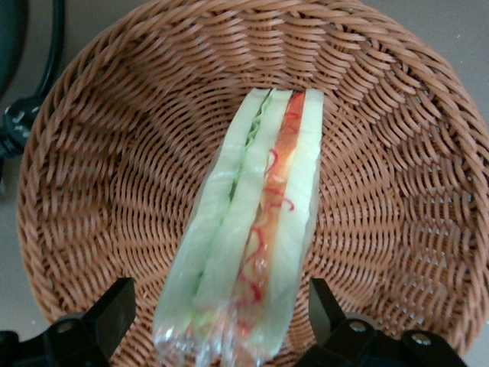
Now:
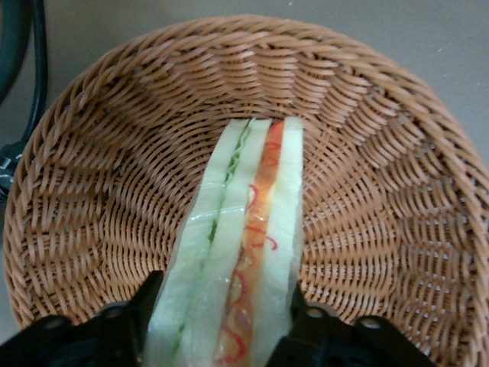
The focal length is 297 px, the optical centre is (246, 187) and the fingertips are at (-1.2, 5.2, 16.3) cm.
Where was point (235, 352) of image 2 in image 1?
[251, 297]
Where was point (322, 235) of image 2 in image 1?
[331, 207]
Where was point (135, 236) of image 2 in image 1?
[146, 199]
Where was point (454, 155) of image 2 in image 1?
[468, 134]
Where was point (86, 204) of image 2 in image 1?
[100, 164]
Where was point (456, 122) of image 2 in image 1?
[472, 103]
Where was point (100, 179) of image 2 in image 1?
[115, 140]
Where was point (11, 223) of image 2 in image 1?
[26, 176]
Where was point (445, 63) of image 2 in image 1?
[462, 48]
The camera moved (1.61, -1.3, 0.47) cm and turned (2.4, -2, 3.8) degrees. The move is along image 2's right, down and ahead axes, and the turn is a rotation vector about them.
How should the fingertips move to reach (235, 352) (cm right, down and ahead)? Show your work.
Match in image 1: (251, 297)
Lens distortion: small
Without the rotation = (251, 297) rotated by (-2.4, 2, -3.8) degrees = (269, 311)
Parallax in y = 311 - 352 = -41 px
Pixels from centre = 311 - 187 = 124 px
Depth = (focal length × move down - pixels from centre × move ahead) / parallax = (297 × (-1.3) - 124 × 0.47) / (-41) = (-386.1 - 58.28) / (-41) = -444.38 / (-41) = 10.8 cm
Right of the camera = (x - centre x) × depth / focal length = (235 - 246) × 10.8 / 297 = -0.4 cm
Down from the camera = (y - centre y) × depth / focal length = (352 - 187) × 10.8 / 297 = 6.0 cm
From the fingertips = (right, down, depth) - fingertips = (-0.4, 6.0, 10.8) - (-1.2, 5.2, 16.3) = (0.8, 0.8, -5.5) cm
Between the fingers? no
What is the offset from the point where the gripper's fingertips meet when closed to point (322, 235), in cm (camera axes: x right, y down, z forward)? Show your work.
Match in image 1: (331, 207)
Lens distortion: small
Without the rotation = (331, 207) rotated by (-2.4, 2, -3.8) degrees = (344, 214)
Parallax in x = 344 - 322 = 22 px
Pixels from centre = 344 - 246 = 98 px
Depth = (focal length × move right - pixels from centre × move ahead) / parallax = (297 × 1.61 - 98 × 0.47) / 22 = (478.17 - 46.06) / 22 = 432.11 / 22 = 19.6 cm
Right of the camera = (x - centre x) × depth / focal length = (322 - 246) × 19.6 / 297 = 5.0 cm
Down from the camera = (y - centre y) × depth / focal length = (235 - 187) × 19.6 / 297 = 3.2 cm
From the fingertips = (right, down, depth) - fingertips = (5.0, 3.2, 19.6) - (-1.2, 5.2, 16.3) = (6.2, -2.0, 3.3) cm
Between the fingers? no
